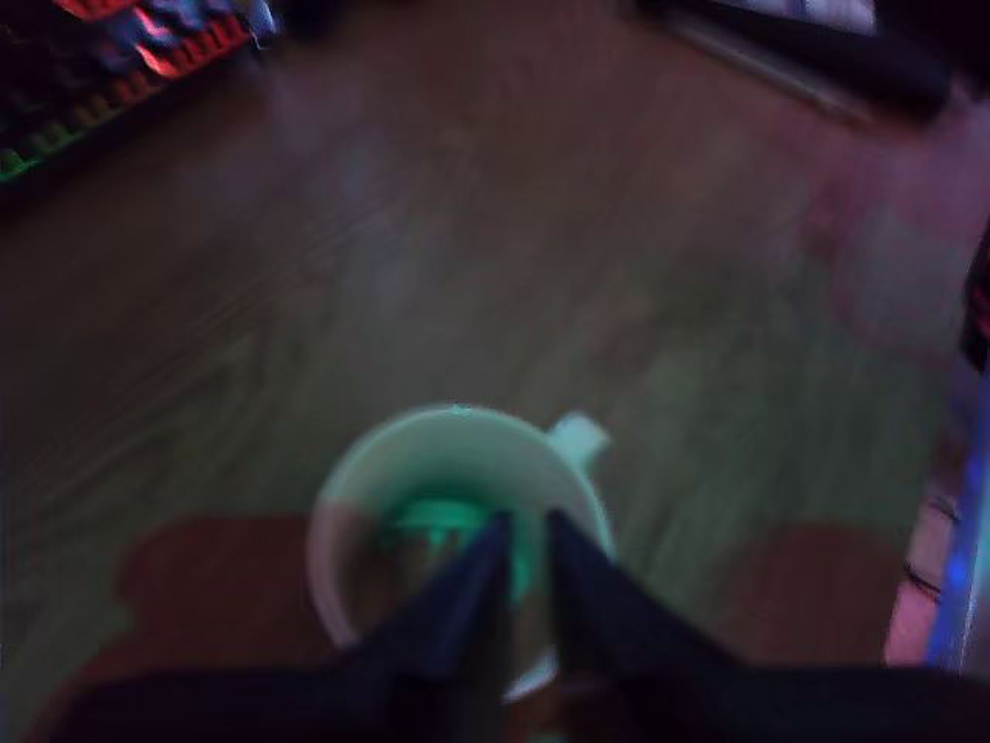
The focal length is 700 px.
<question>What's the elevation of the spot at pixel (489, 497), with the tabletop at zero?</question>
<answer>0.041m.</answer>
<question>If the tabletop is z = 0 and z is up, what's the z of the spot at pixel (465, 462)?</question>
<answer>0.056m.</answer>
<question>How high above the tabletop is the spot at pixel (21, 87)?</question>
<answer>0.038m.</answer>
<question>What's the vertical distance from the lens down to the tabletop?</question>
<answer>0.265m.</answer>
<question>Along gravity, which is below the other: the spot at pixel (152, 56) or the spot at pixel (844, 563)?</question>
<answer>The spot at pixel (844, 563).</answer>
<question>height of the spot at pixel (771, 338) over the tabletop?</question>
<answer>0.000m.</answer>
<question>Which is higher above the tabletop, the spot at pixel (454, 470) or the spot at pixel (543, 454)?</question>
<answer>The spot at pixel (543, 454).</answer>
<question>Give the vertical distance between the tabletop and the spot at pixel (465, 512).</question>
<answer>0.033m.</answer>
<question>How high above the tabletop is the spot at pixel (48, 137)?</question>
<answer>0.027m.</answer>
